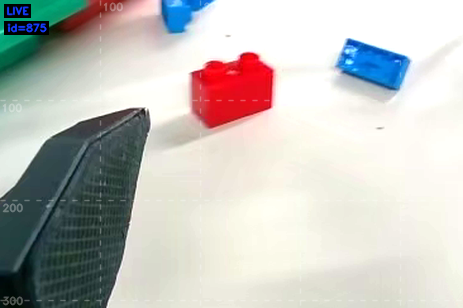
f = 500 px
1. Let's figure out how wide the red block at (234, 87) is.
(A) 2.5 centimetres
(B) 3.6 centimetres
B
